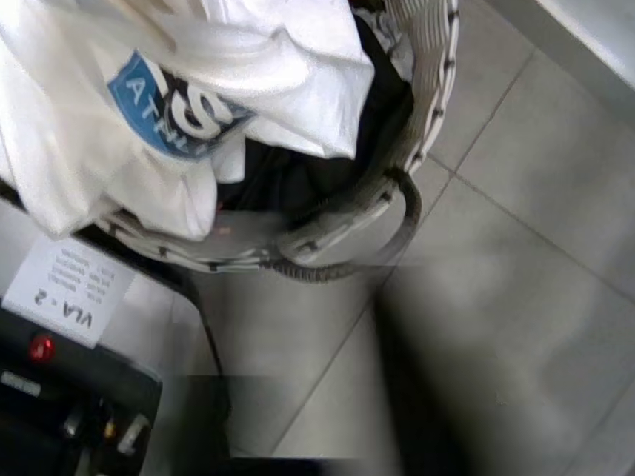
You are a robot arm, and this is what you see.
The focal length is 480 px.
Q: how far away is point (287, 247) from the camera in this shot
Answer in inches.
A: It's roughly 16.2 in from the lens.
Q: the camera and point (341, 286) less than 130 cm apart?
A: Yes
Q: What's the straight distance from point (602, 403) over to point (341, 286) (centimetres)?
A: It's about 63.7 cm.
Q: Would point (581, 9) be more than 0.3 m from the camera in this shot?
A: Yes
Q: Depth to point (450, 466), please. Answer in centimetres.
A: It's about 96.5 cm away.
